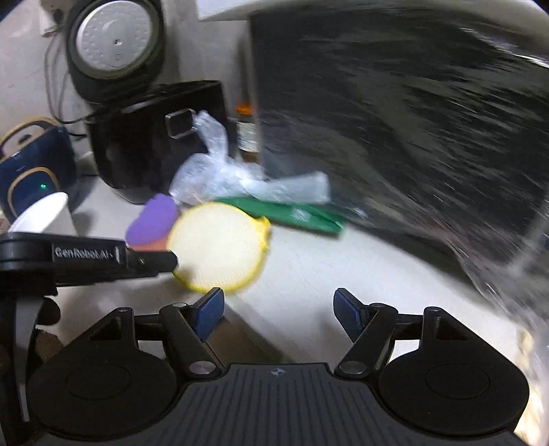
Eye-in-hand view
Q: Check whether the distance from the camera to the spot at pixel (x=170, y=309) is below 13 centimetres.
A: yep
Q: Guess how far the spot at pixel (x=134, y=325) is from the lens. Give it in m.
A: It's 0.070 metres away.
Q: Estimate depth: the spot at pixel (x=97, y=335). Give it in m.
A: 0.061 metres or so.
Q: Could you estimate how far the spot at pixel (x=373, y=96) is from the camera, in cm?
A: Roughly 19.2 centimetres.
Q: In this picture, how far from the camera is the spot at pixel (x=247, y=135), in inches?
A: Approximately 17.2 inches.
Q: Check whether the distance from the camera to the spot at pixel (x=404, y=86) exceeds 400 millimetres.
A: nope
